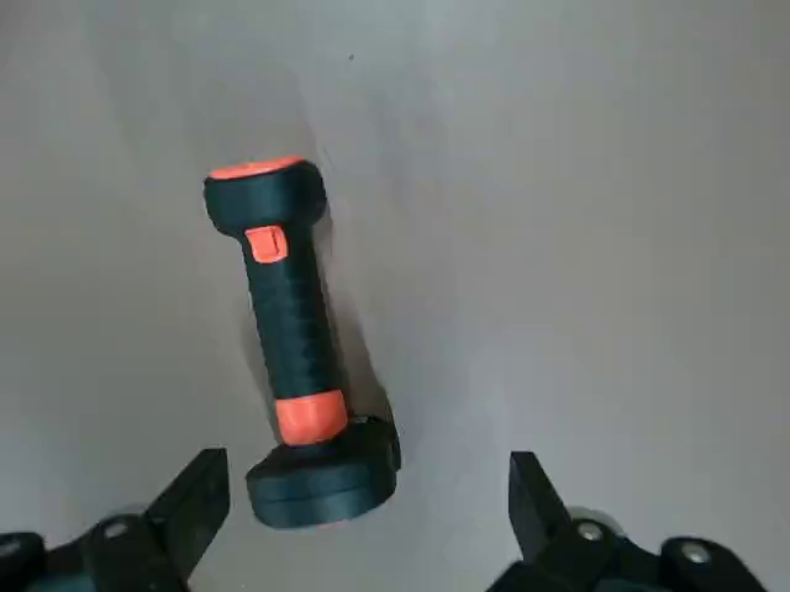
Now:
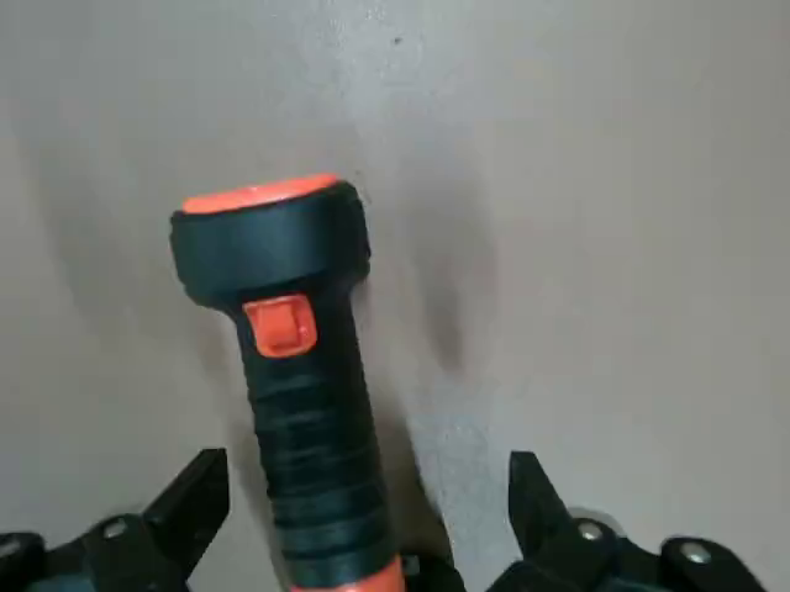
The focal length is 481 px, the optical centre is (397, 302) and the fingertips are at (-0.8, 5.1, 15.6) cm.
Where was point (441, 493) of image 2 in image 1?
[384, 376]
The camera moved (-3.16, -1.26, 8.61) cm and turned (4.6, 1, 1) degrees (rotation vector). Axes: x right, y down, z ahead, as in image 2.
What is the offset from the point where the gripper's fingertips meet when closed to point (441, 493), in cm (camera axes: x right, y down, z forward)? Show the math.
Same point in image 1: (384, 376)
Lens distortion: small
Corrected for the turn = (384, 376) rotated by (-4.6, -1, -1) degrees = (377, 416)
Disparity in y = 416 − 493 = -77 px
Pixels from centre = 416 − 302 = 114 px
Depth = (focal length × move down − pixels from centre × move ahead) / disparity = (481 × (-1.26) − 114 × 8.61) / (-77) = (-606.06 − 981.54) / (-77) = -1587.6 / (-77) = 20.6 cm
Right of the camera = (x − centre x) × depth / focal length = (441 − 397) × 20.6 / 481 = 1.9 cm
Down from the camera = (y − centre y) × depth / focal length = (493 − 302) × 20.6 / 481 = 8.2 cm
From the fingertips = (right, down, depth) − fingertips = (1.9, 8.2, 20.6) − (-0.8, 5.1, 15.6) = (2.7, 3.1, 5.0) cm
Between the fingers? no
